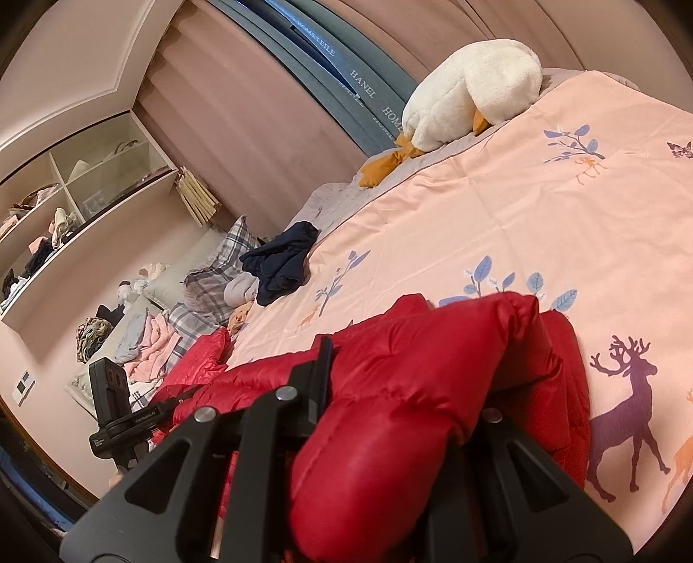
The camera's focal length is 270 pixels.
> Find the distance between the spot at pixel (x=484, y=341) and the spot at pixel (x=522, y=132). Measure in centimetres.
I get 59.0 centimetres.
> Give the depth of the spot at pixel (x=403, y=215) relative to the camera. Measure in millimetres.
The spot at pixel (x=403, y=215) sits about 630 millimetres away.
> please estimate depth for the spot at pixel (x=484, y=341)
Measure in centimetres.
7.1 centimetres.
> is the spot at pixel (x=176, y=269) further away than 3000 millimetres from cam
No
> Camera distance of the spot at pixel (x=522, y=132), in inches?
Maybe 16.7 inches.
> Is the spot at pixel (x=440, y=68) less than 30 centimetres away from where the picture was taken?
No
